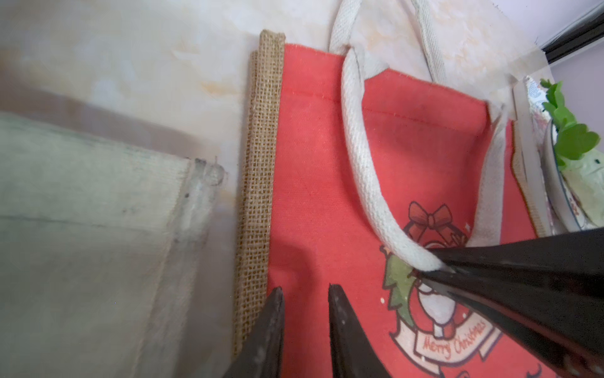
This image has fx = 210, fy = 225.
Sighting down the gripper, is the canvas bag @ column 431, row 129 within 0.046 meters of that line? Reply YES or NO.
NO

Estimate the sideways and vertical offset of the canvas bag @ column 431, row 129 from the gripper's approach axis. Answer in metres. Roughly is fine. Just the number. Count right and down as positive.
[0.10, -0.05]

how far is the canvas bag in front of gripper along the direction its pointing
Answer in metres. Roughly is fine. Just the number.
0.10

